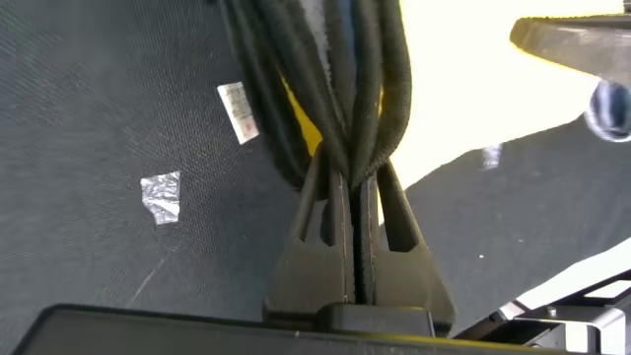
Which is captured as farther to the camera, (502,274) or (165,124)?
(502,274)

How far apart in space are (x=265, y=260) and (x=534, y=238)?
0.917 feet

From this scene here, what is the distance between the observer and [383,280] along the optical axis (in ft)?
0.273

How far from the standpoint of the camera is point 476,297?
292mm

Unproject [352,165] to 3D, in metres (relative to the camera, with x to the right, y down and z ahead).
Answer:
(0.014, -0.004, 0.107)

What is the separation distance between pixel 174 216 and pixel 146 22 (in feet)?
0.280

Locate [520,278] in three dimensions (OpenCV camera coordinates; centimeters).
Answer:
(21.3, 10.4, 31.9)

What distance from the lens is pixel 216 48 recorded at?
0.463 ft

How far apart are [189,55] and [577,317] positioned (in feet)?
1.695

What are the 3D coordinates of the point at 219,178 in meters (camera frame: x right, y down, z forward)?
(-0.045, 0.001, 0.158)

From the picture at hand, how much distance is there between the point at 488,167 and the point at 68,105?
0.879 feet

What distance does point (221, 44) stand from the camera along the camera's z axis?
14.1 cm

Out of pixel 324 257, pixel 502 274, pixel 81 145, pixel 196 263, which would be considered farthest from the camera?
pixel 502 274

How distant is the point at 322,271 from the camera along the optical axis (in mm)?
87

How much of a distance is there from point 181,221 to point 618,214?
1.631 feet

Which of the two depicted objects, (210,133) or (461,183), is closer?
(210,133)

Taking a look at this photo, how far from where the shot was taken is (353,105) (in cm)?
10.8

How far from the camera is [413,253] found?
8.9 centimetres

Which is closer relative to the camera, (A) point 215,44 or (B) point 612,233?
(A) point 215,44

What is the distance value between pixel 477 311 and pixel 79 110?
0.342 m

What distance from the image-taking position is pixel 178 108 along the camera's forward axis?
0.464 feet

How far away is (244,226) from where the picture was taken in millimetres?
170

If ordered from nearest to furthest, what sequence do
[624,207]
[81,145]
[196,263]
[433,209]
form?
[81,145]
[196,263]
[433,209]
[624,207]
